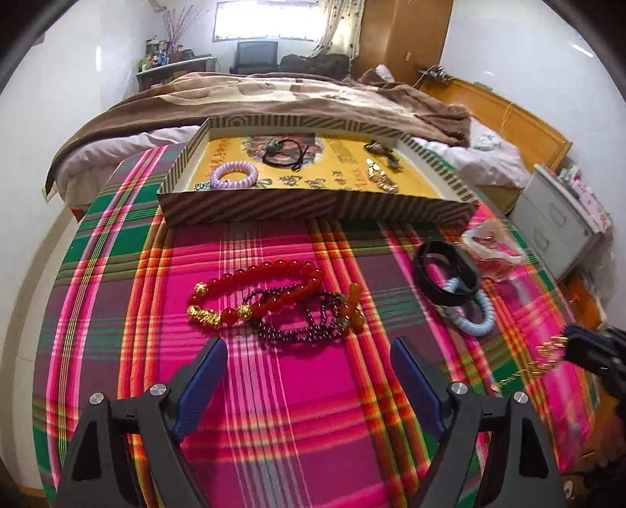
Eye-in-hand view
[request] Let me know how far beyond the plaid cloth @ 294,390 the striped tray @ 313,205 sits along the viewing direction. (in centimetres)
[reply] 7.3
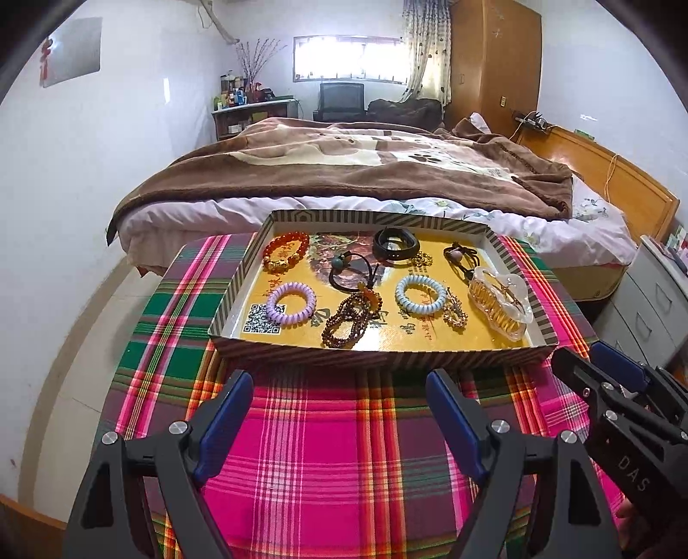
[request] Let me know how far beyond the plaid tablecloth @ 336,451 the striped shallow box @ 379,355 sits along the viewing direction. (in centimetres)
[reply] 2.6
